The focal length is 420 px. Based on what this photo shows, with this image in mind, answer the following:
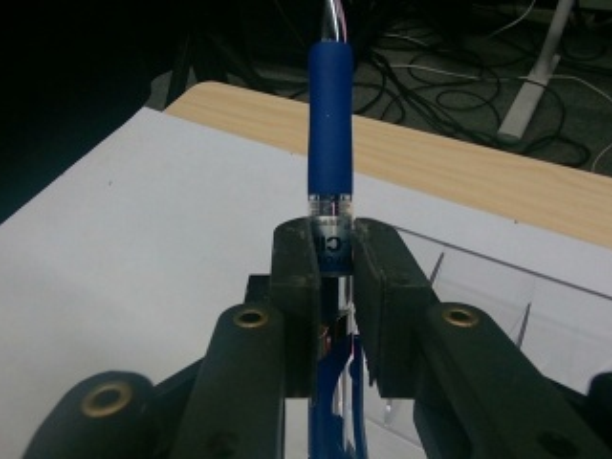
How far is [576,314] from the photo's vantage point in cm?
26.1

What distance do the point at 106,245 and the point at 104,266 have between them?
0.89 inches

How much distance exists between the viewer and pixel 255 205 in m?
0.352

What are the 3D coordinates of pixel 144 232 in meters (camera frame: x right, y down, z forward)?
(-0.136, 0.003, 0.347)

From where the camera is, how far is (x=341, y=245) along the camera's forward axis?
0.291 ft

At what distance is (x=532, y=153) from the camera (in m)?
1.246

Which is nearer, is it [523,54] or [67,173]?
[67,173]

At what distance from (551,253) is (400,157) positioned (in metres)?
0.158

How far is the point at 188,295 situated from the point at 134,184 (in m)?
0.144

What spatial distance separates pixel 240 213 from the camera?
349 millimetres

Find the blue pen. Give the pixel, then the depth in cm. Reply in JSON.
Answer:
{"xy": [331, 125], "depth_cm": 8.4}

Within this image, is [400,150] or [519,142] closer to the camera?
[400,150]

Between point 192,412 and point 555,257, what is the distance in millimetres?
302

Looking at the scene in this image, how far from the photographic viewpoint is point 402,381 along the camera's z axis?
0.074 m

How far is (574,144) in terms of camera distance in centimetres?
125.4

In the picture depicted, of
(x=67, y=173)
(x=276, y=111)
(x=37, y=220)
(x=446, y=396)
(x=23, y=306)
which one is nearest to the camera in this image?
(x=446, y=396)

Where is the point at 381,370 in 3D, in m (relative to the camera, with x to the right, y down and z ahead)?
(0.013, 0.025, 0.074)

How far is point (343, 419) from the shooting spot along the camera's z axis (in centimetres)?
8.5
